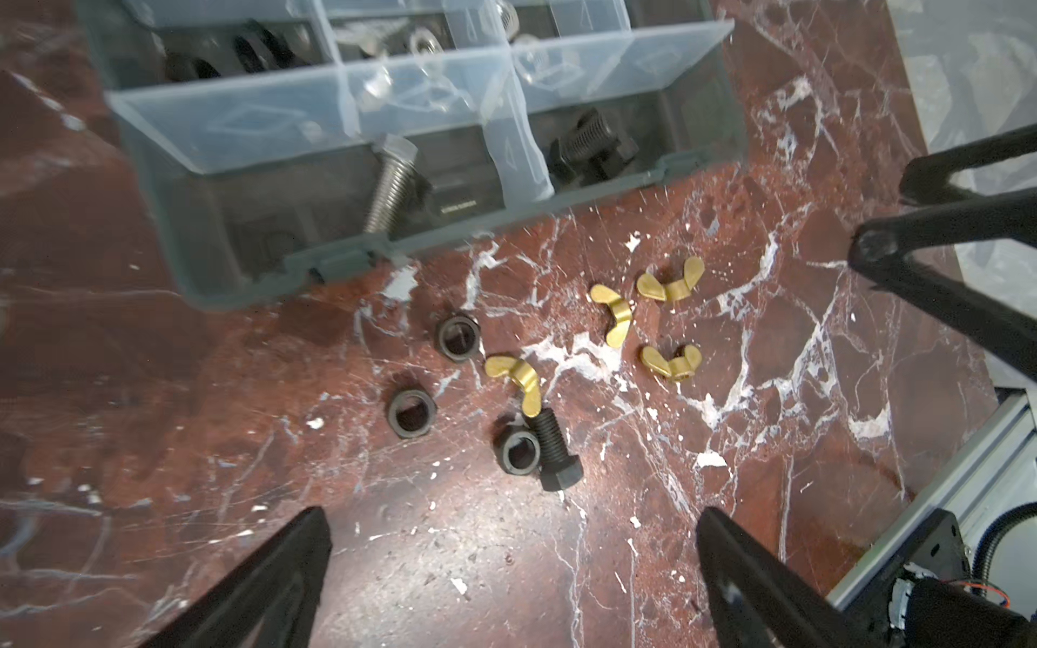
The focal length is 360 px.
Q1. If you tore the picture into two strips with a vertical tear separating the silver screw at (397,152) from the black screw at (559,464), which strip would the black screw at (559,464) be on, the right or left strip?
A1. right

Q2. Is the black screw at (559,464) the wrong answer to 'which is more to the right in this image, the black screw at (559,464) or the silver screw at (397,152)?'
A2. no

